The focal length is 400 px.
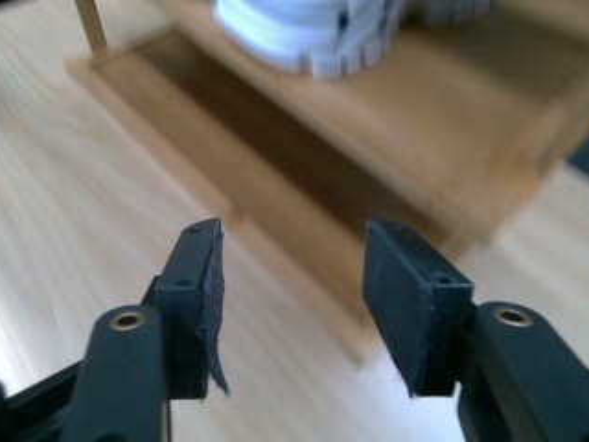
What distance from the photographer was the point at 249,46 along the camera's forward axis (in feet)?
0.641

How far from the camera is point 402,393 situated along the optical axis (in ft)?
0.992

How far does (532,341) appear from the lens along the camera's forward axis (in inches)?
2.53

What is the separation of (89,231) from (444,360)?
342mm

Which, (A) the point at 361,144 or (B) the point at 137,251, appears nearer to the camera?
(A) the point at 361,144

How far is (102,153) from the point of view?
1.290ft

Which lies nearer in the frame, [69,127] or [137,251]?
[137,251]

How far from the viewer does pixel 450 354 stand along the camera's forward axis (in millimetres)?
77

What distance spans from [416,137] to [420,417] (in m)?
0.216

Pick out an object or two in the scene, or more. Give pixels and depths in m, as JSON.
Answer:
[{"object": "bottom shelf", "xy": [286, 157], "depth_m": 0.409}, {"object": "sneakers", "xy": [313, 35], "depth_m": 0.183}]

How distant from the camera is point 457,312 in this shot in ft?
0.243

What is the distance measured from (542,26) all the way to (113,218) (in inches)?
13.53

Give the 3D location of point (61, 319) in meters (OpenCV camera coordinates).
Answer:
(-0.185, 0.078, 0.301)

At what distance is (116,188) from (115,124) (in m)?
0.088

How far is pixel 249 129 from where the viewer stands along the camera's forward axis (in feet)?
1.389

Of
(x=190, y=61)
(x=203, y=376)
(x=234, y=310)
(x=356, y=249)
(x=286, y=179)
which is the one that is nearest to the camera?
(x=203, y=376)

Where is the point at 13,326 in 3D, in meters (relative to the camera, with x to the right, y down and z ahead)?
(-0.220, 0.083, 0.294)

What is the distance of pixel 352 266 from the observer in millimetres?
350
